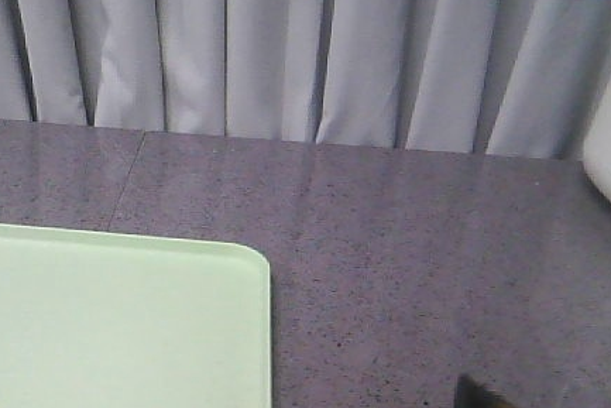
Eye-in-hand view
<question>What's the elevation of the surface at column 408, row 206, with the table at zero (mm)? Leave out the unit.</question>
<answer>0</answer>
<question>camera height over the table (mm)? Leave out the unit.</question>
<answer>300</answer>
